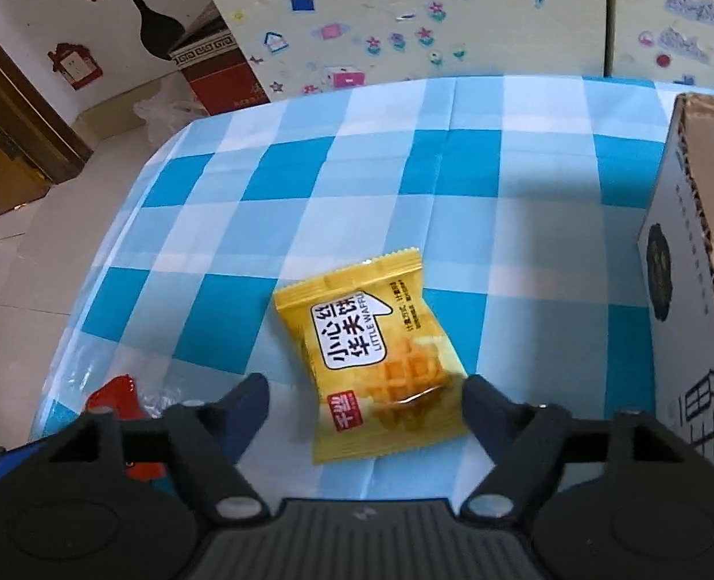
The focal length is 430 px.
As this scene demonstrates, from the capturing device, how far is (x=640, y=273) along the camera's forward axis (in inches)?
6.40

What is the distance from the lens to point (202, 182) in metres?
0.30

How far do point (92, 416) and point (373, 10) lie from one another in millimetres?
269

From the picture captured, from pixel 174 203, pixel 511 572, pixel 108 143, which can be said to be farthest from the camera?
pixel 108 143

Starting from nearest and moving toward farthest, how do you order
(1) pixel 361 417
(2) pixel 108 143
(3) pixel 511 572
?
(3) pixel 511 572
(1) pixel 361 417
(2) pixel 108 143

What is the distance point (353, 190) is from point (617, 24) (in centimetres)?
20.4

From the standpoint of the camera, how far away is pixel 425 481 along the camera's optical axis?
15.2cm

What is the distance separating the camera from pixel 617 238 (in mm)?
175

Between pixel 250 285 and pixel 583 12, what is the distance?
0.26 meters

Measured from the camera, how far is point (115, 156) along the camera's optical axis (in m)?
0.98

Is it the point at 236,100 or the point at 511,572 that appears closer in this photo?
the point at 511,572

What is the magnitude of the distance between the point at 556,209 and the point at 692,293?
10.0cm

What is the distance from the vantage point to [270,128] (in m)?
0.30

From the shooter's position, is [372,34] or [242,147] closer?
[372,34]

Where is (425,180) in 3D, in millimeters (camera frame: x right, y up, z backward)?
(37, 60, -227)

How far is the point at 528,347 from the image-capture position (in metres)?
0.17

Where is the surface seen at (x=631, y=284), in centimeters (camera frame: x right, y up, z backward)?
(12.2, 0.2, -16.2)

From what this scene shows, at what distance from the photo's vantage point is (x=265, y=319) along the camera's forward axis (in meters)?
0.21

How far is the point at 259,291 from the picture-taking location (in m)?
0.23

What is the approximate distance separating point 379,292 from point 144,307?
0.16 meters

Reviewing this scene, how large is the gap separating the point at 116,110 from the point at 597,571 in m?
1.27

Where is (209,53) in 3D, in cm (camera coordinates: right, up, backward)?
(-19.0, 30.1, -46.2)

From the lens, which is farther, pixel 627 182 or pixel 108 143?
pixel 108 143
